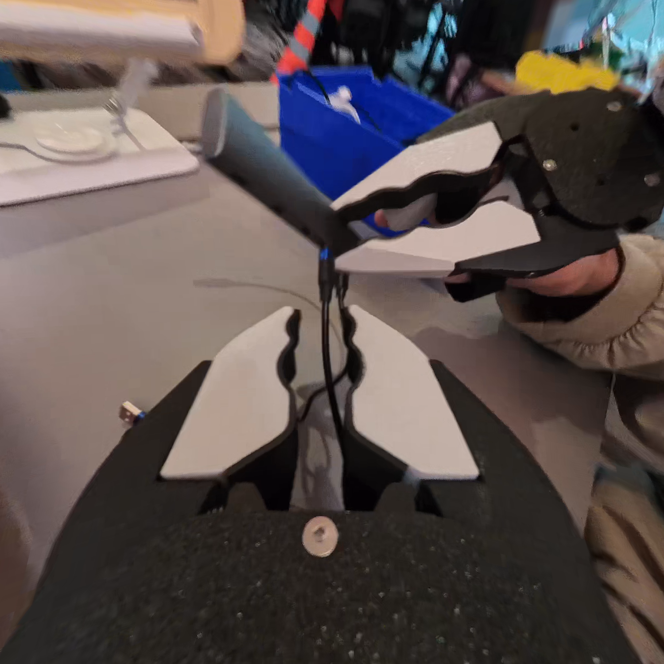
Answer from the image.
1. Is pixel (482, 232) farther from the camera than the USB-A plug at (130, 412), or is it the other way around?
USB-A plug at (130, 412)
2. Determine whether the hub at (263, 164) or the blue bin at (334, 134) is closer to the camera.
hub
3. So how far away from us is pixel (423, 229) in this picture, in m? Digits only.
0.147
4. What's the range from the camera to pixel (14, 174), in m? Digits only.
0.280
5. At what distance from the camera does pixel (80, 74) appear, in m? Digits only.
1.795
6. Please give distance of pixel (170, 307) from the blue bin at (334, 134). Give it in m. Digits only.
0.267
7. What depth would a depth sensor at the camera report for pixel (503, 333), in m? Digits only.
0.332
